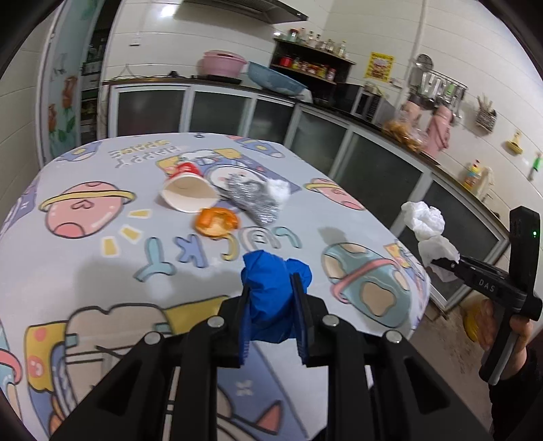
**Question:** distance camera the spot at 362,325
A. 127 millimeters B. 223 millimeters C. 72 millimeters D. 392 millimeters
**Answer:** B

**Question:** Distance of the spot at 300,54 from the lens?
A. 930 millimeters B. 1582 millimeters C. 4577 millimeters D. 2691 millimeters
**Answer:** B

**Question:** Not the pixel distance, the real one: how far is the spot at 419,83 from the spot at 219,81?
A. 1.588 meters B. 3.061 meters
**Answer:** A

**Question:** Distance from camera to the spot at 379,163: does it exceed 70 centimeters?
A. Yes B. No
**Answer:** A

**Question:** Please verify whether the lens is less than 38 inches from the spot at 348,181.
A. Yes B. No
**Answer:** B

